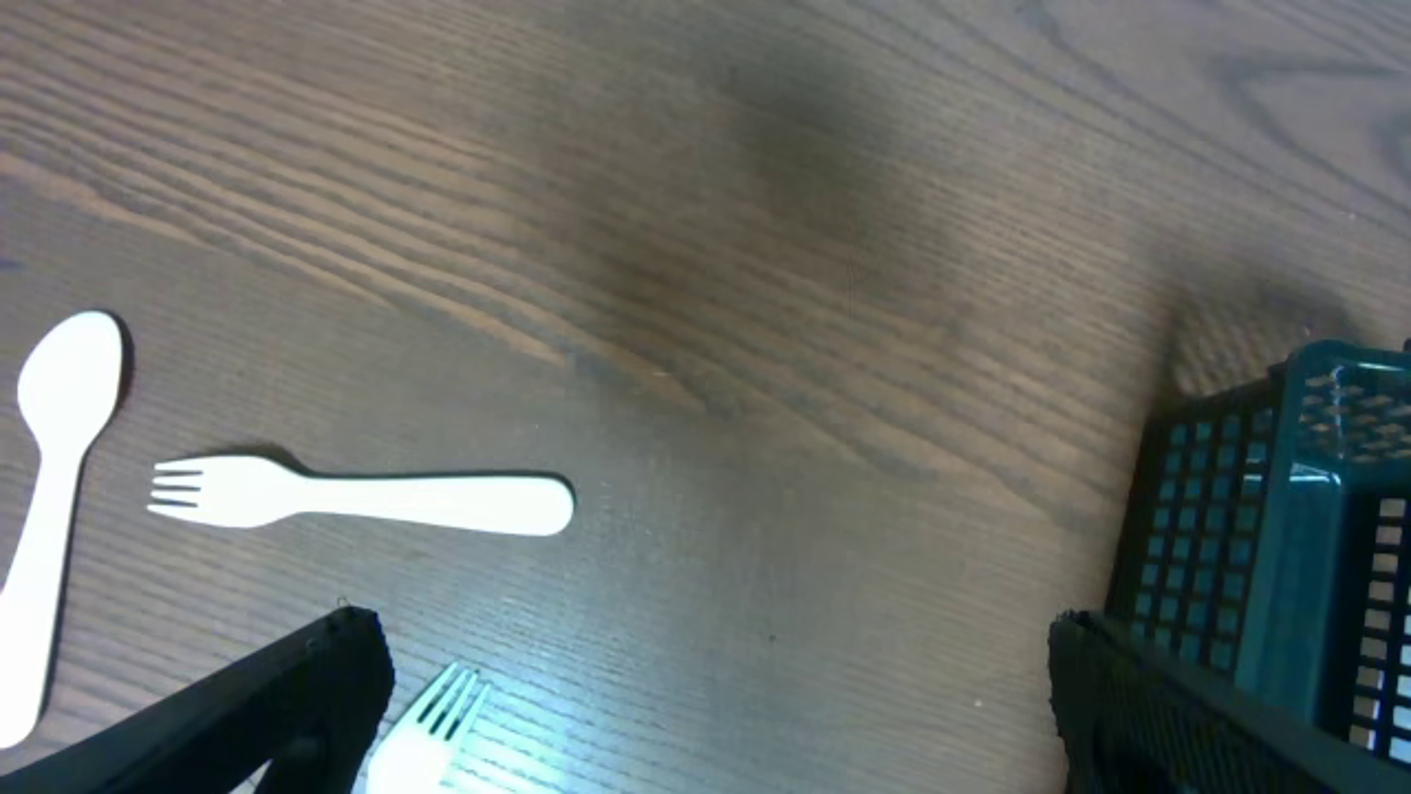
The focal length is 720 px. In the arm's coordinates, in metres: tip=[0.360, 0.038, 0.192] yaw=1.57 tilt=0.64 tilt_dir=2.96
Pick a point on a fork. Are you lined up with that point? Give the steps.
Fork: pixel (237, 492)
Where the gripper would land, going straight down: (638, 563)
Error right in the picture ≈ -0.156 m
Error up in the picture ≈ 0.026 m
Picture right, in the arm's axes = (cos(yaw), sin(yaw)) = (cos(1.57), sin(1.57)) = (0.001, 1.000)
Picture up, in the arm's axes = (-sin(yaw), cos(yaw)) = (-1.000, 0.001)
Move = error right × picture right + error up × picture up = -0.156 × (0.001, 1.000) + 0.026 × (-1.000, 0.001) = (-0.026, -0.156) m
New position = tip + move = (0.360, 0.038) + (-0.026, -0.156) = (0.334, -0.118) m
Length of the move = √((-0.026)² + (-0.156)²) = 0.158 m
Lined up (within 0.02 m)? 0.158 ≥ 0.02, so no
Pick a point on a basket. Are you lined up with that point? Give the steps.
Basket: pixel (1262, 572)
Where the gripper would land, going straight down: (638, 563)
Error right in the picture ≈ 0.206 m
Error up in the picture ≈ 0.002 m
Picture right, in the arm's axes = (cos(yaw), sin(yaw)) = (cos(1.57), sin(1.57)) = (0.001, 1.000)
Picture up, in the arm's axes = (-sin(yaw), cos(yaw)) = (-1.000, 0.001)
Move = error right × picture right + error up × picture up = 0.206 × (0.001, 1.000) + 0.002 × (-1.000, 0.001) = (-0.002, 0.206) m
New position = tip + move = (0.360, 0.038) + (-0.002, 0.206) = (0.358, 0.244) m
Length of the move = √((-0.002)² + 0.206²) = 0.206 m
Lined up (within 0.02 m)? 0.206 ≥ 0.02, so no
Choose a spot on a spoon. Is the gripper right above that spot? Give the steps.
Spoon: pixel (71, 376)
Where the gripper would land, going straight down: (638, 563)
Error right in the picture ≈ -0.221 m
Error up in the picture ≈ 0.069 m
Picture right, in the arm's axes = (cos(yaw), sin(yaw)) = (cos(1.57), sin(1.57)) = (0.001, 1.000)
Picture up, in the arm's axes = (-sin(yaw), cos(yaw)) = (-1.000, 0.001)
Move = error right × picture right + error up × picture up = -0.221 × (0.001, 1.000) + 0.069 × (-1.000, 0.001) = (-0.069, -0.221) m
New position = tip + move = (0.360, 0.038) + (-0.069, -0.221) = (0.291, -0.183) m
Length of the move = √((-0.069)² + (-0.221)²) = 0.232 m
Lined up (within 0.02 m)? 0.232 ≥ 0.02, so no
